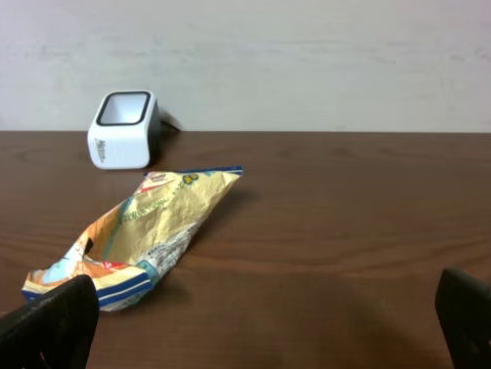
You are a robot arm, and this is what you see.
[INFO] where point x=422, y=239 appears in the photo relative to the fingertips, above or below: Above.
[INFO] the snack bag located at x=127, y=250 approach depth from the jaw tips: 18 cm.
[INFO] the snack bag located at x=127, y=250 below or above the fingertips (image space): Above.
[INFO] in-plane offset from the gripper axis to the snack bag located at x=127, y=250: Left: 13 cm / down: 12 cm.
